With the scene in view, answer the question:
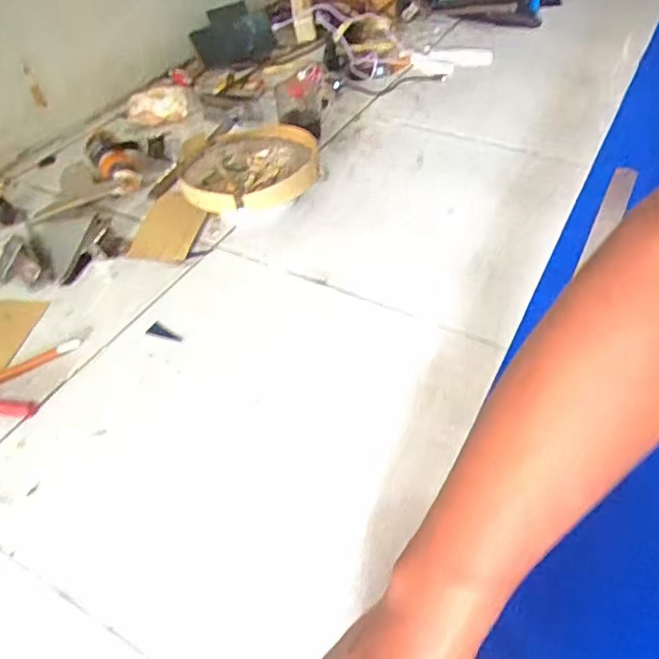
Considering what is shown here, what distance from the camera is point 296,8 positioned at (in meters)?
1.132

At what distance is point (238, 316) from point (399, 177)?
35.1 centimetres

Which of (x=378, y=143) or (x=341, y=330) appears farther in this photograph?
(x=378, y=143)

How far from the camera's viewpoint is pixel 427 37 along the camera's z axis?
3.668ft

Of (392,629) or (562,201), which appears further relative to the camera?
(562,201)

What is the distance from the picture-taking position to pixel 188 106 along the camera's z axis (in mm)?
909

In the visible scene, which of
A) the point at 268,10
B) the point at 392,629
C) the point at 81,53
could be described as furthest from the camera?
the point at 268,10

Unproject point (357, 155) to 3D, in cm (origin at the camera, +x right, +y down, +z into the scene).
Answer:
(4.3, -26.7, 85.9)

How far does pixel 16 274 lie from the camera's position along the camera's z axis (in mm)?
655

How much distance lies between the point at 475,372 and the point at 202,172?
0.445 meters

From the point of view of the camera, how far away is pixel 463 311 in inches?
24.65

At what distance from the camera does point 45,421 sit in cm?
52.8

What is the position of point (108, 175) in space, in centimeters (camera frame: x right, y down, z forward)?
(-30.6, -21.4, 77.9)

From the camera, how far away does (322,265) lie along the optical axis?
68.3 centimetres

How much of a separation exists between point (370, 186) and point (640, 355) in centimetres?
59.5

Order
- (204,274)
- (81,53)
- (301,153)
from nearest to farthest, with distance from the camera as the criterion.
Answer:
(204,274), (301,153), (81,53)

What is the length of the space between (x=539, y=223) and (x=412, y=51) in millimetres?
521

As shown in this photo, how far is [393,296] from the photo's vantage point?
0.644 metres

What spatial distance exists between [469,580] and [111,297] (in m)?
0.520

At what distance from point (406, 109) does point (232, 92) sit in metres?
0.285

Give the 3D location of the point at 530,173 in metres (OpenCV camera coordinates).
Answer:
(0.295, -0.228, 0.821)

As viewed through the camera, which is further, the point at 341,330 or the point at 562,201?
the point at 562,201

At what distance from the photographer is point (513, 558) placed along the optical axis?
0.278 m
